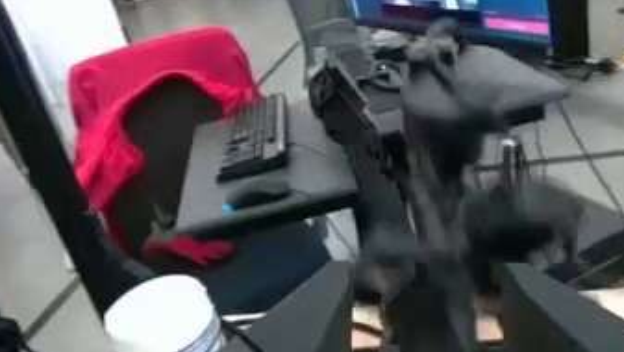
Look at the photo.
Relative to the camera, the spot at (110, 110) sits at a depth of 163 cm.
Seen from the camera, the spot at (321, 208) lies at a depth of 114 cm.
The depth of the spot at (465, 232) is 39 cm.
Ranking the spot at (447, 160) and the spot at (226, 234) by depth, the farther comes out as the spot at (226, 234).
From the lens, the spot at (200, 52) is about 174 cm away.
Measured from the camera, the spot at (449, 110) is 38 cm away.
